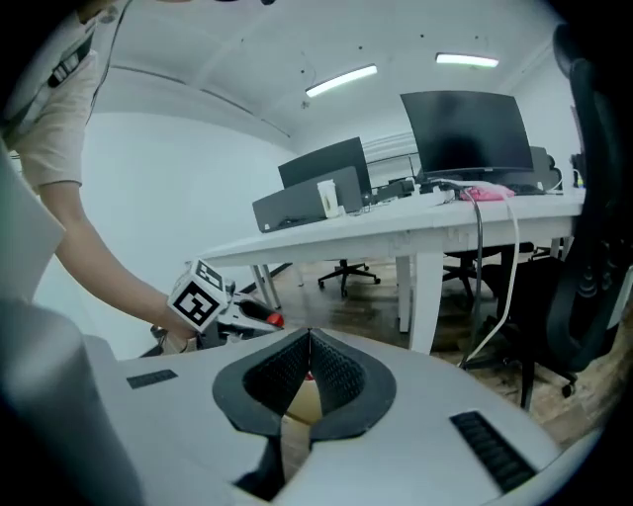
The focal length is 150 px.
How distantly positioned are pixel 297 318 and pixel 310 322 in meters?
0.142

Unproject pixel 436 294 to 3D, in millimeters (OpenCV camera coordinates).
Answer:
(243, 79, 243)

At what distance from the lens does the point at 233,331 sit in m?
0.209

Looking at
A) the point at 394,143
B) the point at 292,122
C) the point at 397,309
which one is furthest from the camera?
the point at 292,122

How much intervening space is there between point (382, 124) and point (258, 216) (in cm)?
334.5

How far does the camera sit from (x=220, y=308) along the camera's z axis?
0.583ft

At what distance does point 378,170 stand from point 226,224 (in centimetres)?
348.9

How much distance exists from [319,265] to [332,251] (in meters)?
2.124

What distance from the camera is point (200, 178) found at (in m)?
1.425

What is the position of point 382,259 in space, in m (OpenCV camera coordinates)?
(0.961, 0.073, 2.006)

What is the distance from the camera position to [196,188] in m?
1.387

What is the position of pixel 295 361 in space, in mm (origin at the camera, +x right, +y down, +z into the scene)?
(-13, 72, 88)

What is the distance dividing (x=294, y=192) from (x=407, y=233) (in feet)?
2.671

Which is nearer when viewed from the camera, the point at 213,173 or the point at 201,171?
the point at 201,171

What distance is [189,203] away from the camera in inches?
51.90

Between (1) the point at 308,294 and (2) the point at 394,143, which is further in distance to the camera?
(2) the point at 394,143

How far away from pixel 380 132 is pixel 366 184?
2891mm

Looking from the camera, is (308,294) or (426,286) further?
(308,294)

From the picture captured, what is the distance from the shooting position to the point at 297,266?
1.760m

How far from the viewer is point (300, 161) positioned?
946mm

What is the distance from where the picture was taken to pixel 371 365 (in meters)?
0.061

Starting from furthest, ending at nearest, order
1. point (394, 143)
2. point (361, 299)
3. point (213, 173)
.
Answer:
1. point (394, 143)
2. point (213, 173)
3. point (361, 299)

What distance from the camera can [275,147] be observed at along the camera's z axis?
271.0cm
